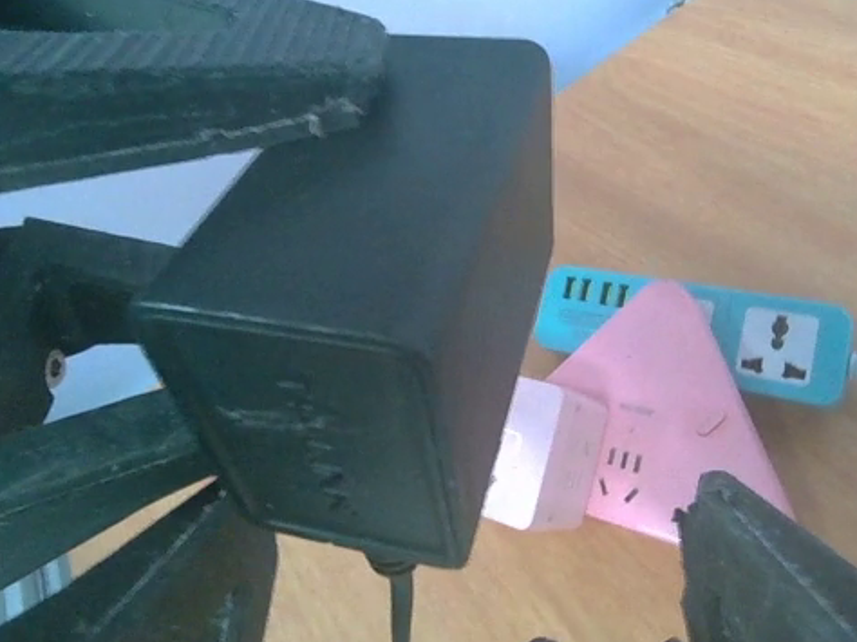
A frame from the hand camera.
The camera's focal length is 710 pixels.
> Reading the picture as a north-up map, is the black plug at (x=333, y=328) further south than the white plug at (x=555, y=427)?
A) no
B) yes
A)
> Rotate the picture 270 degrees clockwise. Does the white plug at (x=555, y=427) end up below or above the power strip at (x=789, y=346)?
A) below
B) above
A)
> If a depth cutoff kept only the closer of the white plug at (x=555, y=427) and the black plug at (x=333, y=328), would the white plug at (x=555, y=427) be cut out?
A) no
B) yes
B)
> Suppose a coordinate system puts the black plug at (x=333, y=328) at a lower x than the power strip. Toward which image side, right or left, does x increase?
A) left
B) right
B)
> Rotate this image 180 degrees: would the white plug at (x=555, y=427) then appear higher than the black plug at (x=333, y=328)?
A) no
B) yes
B)
> If the arm picks up objects in order from the left of the image to the right, which does it grab first, the white plug at (x=555, y=427) or the black plug at (x=333, y=328)?
A) the black plug
B) the white plug
A)
